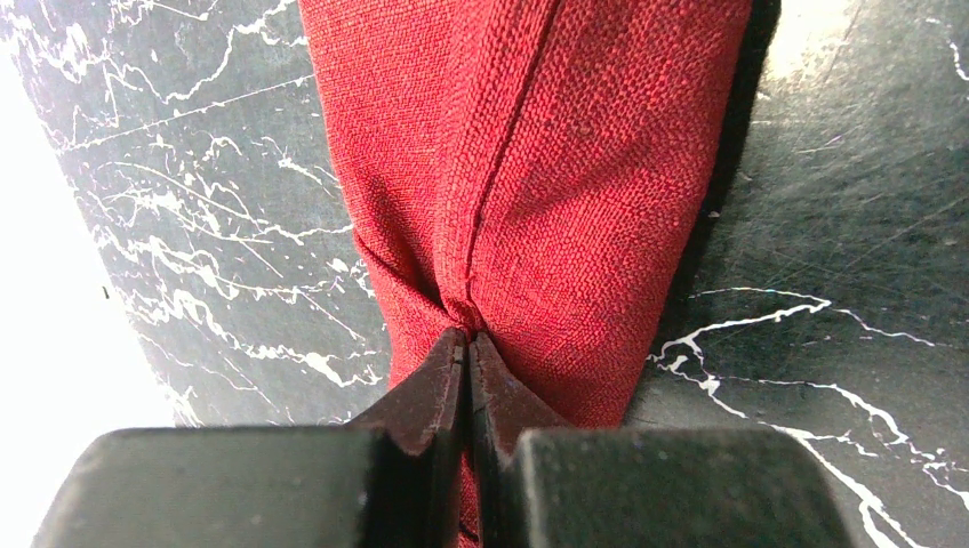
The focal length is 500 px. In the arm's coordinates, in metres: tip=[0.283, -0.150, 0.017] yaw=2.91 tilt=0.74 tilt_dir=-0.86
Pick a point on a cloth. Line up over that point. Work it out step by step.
Cloth: at (522, 113)
Going straight down, the gripper lands at: (486, 323)
Offset right in the picture ≈ 0.029 m
Offset up in the picture ≈ 0.070 m
Picture right, in the arm's axes = (cos(yaw), sin(yaw)) = (cos(2.91), sin(2.91)) = (-0.973, 0.230)
Picture up, in the arm's axes = (-sin(yaw), cos(yaw)) = (-0.230, -0.973)
Move = offset right × picture right + offset up × picture up = 0.029 × (-0.973, 0.230) + 0.070 × (-0.230, -0.973) = (-0.044, -0.061) m
New position = tip + move = (0.283, -0.150) + (-0.044, -0.061) = (0.239, -0.211) m
Distance to move = √((-0.044)² + (-0.061)²) = 0.075 m
Already lined up (within 0.02 m)? 0.075 ≥ 0.02, so no
